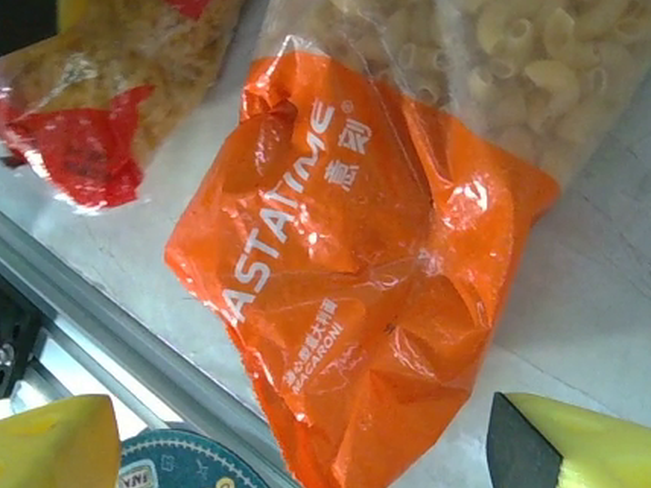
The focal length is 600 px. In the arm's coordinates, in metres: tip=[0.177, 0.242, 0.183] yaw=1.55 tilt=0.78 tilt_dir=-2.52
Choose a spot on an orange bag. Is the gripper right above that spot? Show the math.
Orange bag: at (472, 15)
Where the gripper would land: (520, 338)
Offset right in the image ~ 0.002 m
Offset up in the image ~ 0.115 m
Image right, in the arm's axes = (cos(yaw), sin(yaw)) = (cos(1.55), sin(1.55)) = (0.021, 1.000)
Image up, in the arm's axes = (-sin(yaw), cos(yaw)) = (-1.000, 0.021)
Move = offset right * image right + offset up * image up = 0.002 * (0.021, 1.000) + 0.115 * (-1.000, 0.021) = (-0.115, 0.004) m
Goal = tip + move = (0.177, 0.242) + (-0.115, 0.004) = (0.062, 0.246) m
Length of the move = sqrt((-0.115)**2 + 0.004**2) = 0.115 m
Lined up (within 0.02 m)? 0.115 >= 0.02, so no
